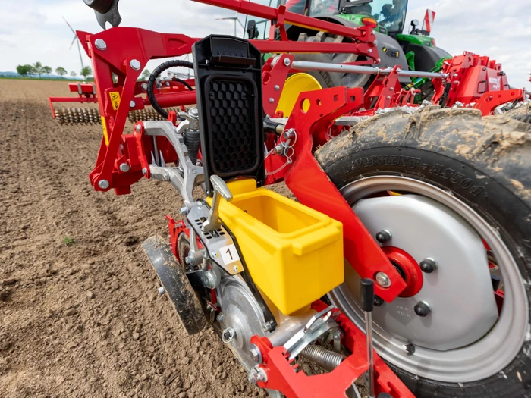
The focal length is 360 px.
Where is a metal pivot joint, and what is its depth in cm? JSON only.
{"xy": [215, 203], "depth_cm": 108.7}
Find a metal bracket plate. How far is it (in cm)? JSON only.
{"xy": [215, 240], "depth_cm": 112.4}
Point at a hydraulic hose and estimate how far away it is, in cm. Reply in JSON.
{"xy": [157, 75], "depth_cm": 150.3}
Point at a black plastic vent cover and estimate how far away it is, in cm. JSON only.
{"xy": [229, 107], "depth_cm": 120.0}
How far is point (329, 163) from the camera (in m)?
1.16
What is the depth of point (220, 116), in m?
1.19
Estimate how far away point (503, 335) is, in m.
0.92
